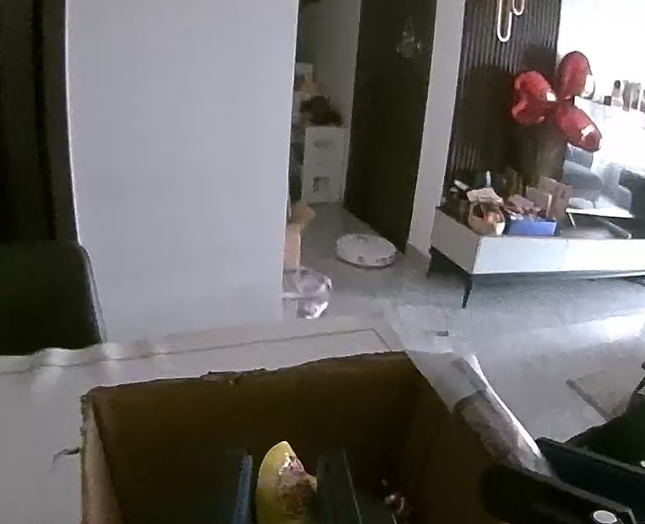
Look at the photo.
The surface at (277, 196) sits 139 centimetres from the camera.
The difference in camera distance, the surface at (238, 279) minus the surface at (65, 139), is 36 centimetres.
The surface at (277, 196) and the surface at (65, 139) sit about 61 centimetres from each other.
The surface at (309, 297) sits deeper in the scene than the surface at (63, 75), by 75 centimetres.
